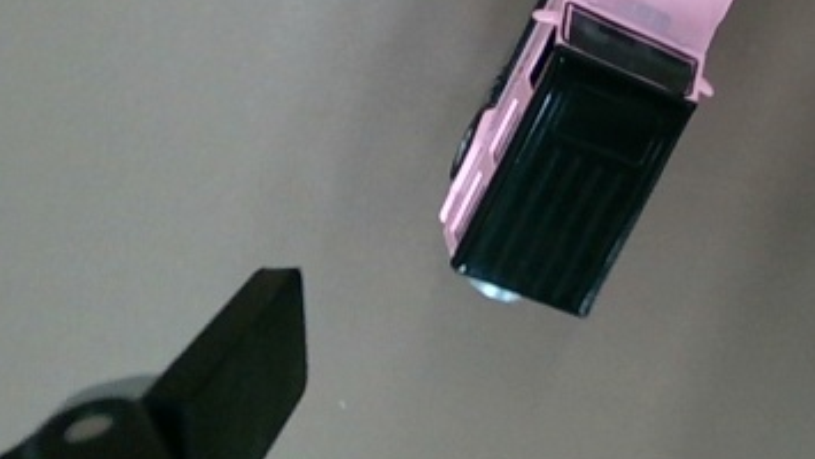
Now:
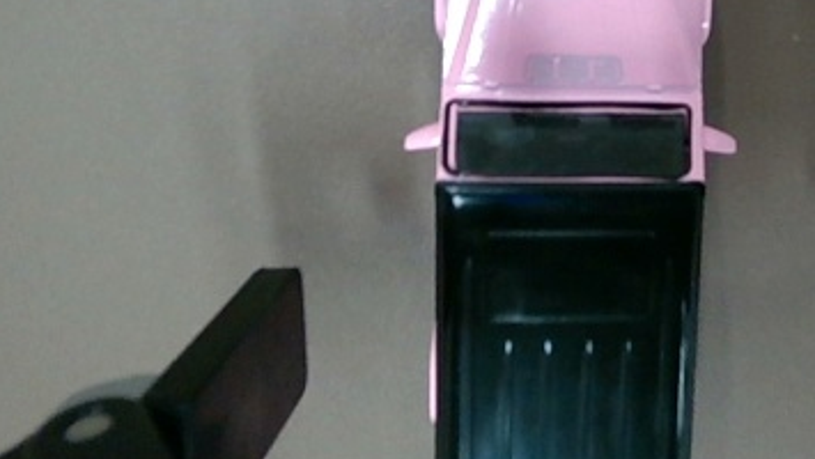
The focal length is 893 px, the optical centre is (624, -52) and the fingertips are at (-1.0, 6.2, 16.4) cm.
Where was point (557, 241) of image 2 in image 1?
[608, 102]
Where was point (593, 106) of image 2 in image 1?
[646, 39]
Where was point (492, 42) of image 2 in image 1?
out of view
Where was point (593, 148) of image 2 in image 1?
[639, 61]
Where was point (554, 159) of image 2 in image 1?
[616, 58]
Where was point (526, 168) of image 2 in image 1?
[601, 55]
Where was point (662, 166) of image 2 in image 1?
[674, 85]
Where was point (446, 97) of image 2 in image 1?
out of view
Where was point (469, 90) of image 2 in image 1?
[581, 1]
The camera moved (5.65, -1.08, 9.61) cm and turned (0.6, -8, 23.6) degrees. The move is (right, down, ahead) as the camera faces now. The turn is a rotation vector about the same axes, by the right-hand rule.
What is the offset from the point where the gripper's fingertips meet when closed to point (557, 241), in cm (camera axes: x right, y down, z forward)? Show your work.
Same point in image 1: (608, 102)
Lens distortion: small
Without the rotation = (608, 102) rotated by (-0.6, 8, -23.6) degrees = (796, 81)
Parallax in x = 796 - 557 = 239 px
Pixels from centre = 796 - 624 = 172 px
Depth = (focal length * move right - pixels from centre * move ahead) / parallax = (893 * 5.65 - 172 * 9.61) / 239 = (5045.45 - 1652.92) / 239 = 3392.53 / 239 = 14.2 cm
Right of the camera = (x - centre x) * depth / focal length = (557 - 624) * 14.2 / 893 = -1.1 cm
Down from the camera = (y - centre y) * depth / focal length = (241 - (-52)) * 14.2 / 893 = 4.7 cm
Offset = (right, down, depth) - fingertips = (-1.1, 4.7, 14.2) - (-1.0, 6.2, 16.4) = (-0.1, -1.5, -2.2) cm
Would the fingertips close on that exact spot? maybe
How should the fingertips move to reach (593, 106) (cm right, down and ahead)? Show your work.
Same point in image 1: (646, 39)
Lens distortion: small
Without the rotation = (646, 39) rotated by (-0.6, 8, -23.6) degrees = (806, 7)
Parallax in x = 806 - 593 = 213 px
Pixels from centre = 806 - 624 = 182 px
Depth = (focal length * move right - pixels from centre * move ahead) / parallax = (893 * 5.65 - 182 * 9.61) / 213 = (5045.45 - 1749.02) / 213 = 3296.43 / 213 = 15.5 cm
Right of the camera = (x - centre x) * depth / focal length = (593 - 624) * 15.5 / 893 = -0.5 cm
Down from the camera = (y - centre y) * depth / focal length = (106 - (-52)) * 15.5 / 893 = 2.7 cm
Offset = (right, down, depth) - fingertips = (-0.5, 2.7, 15.5) - (-1.0, 6.2, 16.4) = (0.5, -3.5, -0.9) cm
Would the fingertips close on that exact spot? no
